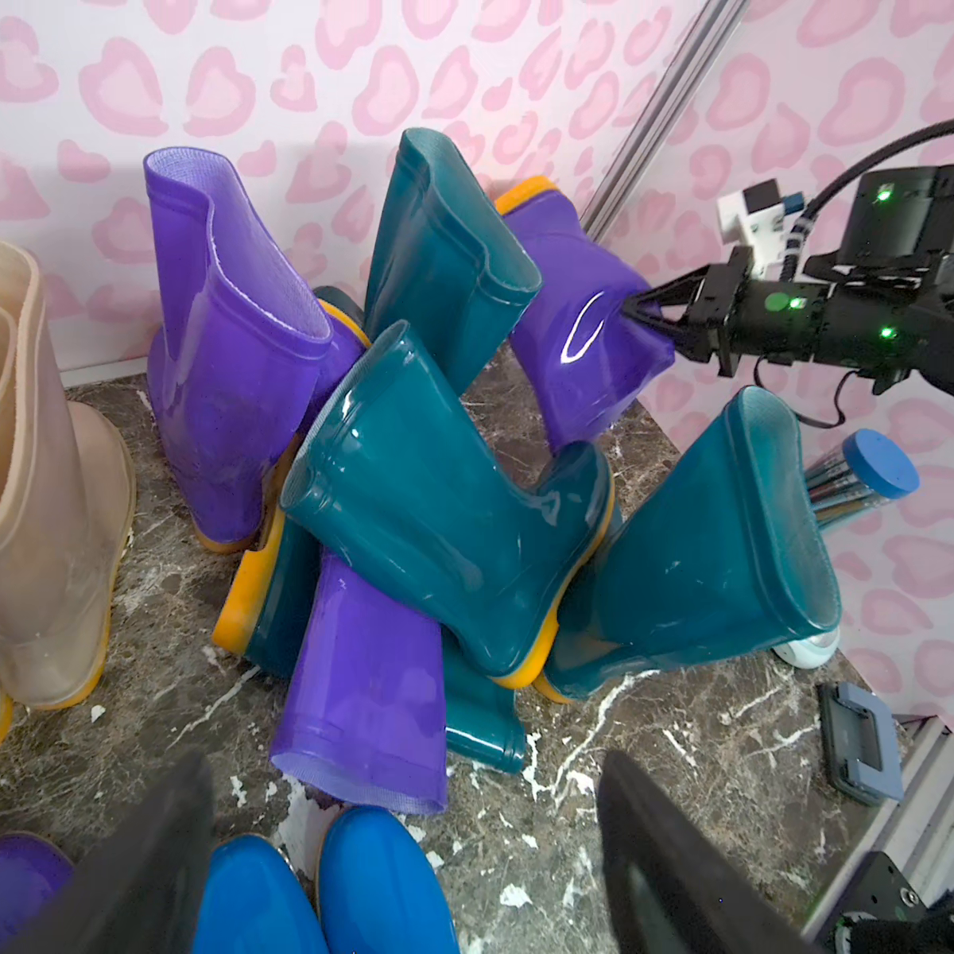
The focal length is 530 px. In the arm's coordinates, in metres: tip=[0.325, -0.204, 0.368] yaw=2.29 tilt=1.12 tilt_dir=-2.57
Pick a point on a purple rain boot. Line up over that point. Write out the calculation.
Purple rain boot: at (242, 343)
Where the gripper would land: (252, 859)
Offset right in the image: about -0.056 m
Offset up in the image: about 0.209 m
Image right, in the arm's axes = (cos(yaw), sin(yaw)) = (cos(2.29), sin(2.29)) = (-0.659, 0.752)
Image up, in the arm's axes = (-sin(yaw), cos(yaw)) = (-0.752, -0.659)
Move = offset right * image right + offset up * image up = -0.056 * (-0.659, 0.752) + 0.209 * (-0.752, -0.659) = (-0.120, -0.180) m
Goal = tip + move = (0.325, -0.204) + (-0.120, -0.180) = (0.205, -0.384) m
Length of the move = sqrt((-0.120)^2 + (-0.180)^2) = 0.216 m
Lined up to begin with (within 0.02 m)? 0.216 >= 0.02, so no
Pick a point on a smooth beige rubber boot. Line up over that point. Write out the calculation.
Smooth beige rubber boot: at (31, 498)
Where the gripper would land: (252, 859)
Offset right in the image: about -0.115 m
Offset up in the image: about 0.097 m
Image right, in the arm's axes = (cos(yaw), sin(yaw)) = (cos(2.29), sin(2.29)) = (-0.659, 0.752)
Image up, in the arm's axes = (-sin(yaw), cos(yaw)) = (-0.752, -0.659)
Move = offset right * image right + offset up * image up = -0.115 * (-0.659, 0.752) + 0.097 * (-0.752, -0.659) = (0.003, -0.150) m
Goal = tip + move = (0.325, -0.204) + (0.003, -0.150) = (0.328, -0.354) m
Length of the move = sqrt(0.003^2 + (-0.150)^2) = 0.150 m
Lined up to begin with (within 0.02 m)? 0.150 >= 0.02, so no
